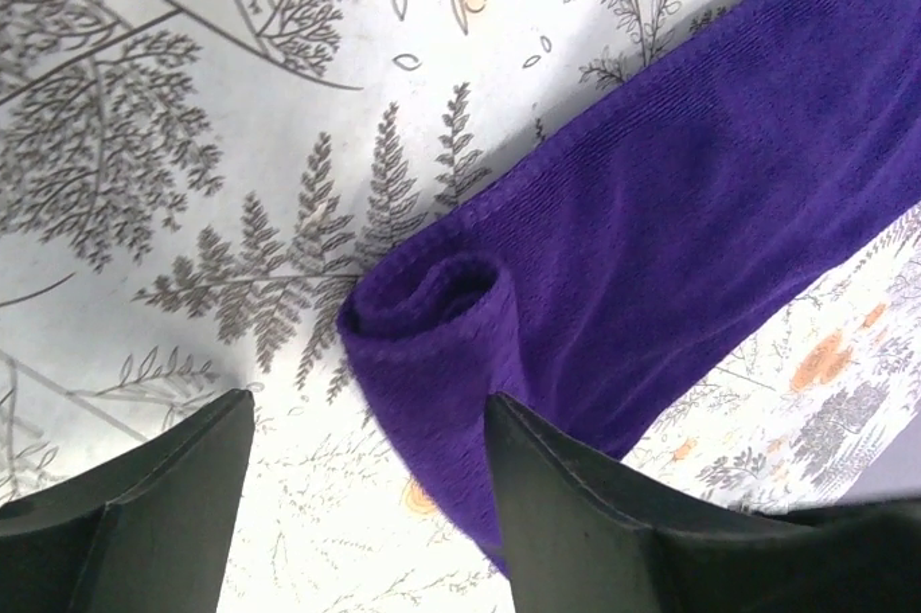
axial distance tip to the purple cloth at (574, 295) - 2 in
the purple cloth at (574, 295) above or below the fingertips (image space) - Above
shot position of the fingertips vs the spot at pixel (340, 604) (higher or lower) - Higher
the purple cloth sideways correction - Right by 3 in
